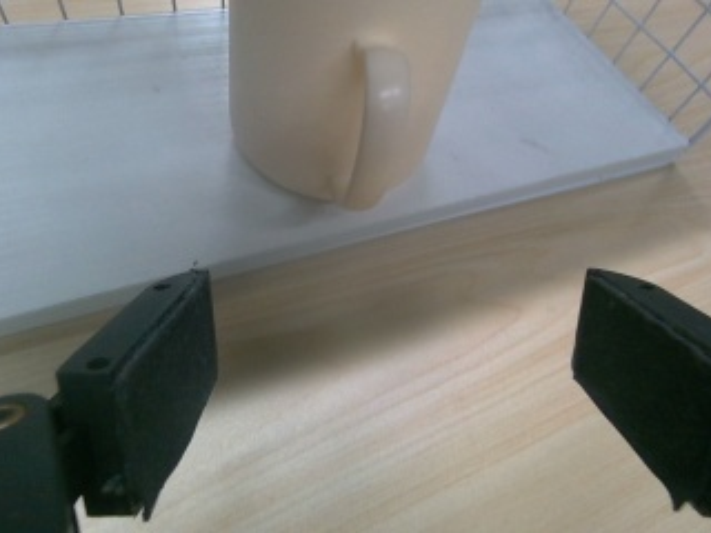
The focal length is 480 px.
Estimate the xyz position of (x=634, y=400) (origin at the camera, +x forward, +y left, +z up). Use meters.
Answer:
(0.080, -0.046, -0.022)

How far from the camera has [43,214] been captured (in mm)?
169

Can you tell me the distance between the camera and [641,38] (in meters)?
0.348

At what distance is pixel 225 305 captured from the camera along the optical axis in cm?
18.0

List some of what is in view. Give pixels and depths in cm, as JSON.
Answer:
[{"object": "mug", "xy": [347, 94], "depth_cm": 14.6}]

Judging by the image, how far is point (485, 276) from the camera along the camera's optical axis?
8.27 inches

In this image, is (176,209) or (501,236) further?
(501,236)

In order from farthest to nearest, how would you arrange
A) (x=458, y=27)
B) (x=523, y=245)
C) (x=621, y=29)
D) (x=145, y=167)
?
1. (x=621, y=29)
2. (x=523, y=245)
3. (x=145, y=167)
4. (x=458, y=27)

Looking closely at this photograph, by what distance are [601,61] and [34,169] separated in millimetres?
307

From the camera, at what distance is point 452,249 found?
8.45 inches

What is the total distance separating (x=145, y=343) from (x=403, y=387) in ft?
0.396

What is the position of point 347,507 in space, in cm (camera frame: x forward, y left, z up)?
(15.2, 0.3, -7.6)

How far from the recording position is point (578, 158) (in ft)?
0.789

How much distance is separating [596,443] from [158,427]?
165mm

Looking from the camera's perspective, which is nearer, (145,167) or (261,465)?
(261,465)

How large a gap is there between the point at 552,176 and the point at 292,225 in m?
0.128

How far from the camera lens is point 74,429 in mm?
62

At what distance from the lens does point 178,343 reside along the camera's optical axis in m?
0.080
